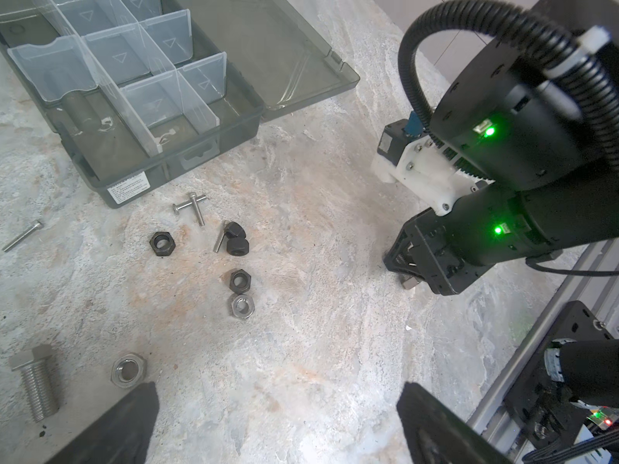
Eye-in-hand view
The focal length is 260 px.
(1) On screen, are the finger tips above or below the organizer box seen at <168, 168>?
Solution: below
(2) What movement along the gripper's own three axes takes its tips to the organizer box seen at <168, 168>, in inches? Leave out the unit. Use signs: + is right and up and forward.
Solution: -4.2, +1.4, +8.0
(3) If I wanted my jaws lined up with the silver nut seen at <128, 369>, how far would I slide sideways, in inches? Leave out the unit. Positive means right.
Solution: -4.9
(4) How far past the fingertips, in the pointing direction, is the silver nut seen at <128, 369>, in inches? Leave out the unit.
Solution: 3.6
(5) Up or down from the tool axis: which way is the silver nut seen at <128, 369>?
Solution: down
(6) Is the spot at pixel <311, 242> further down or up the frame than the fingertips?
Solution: up
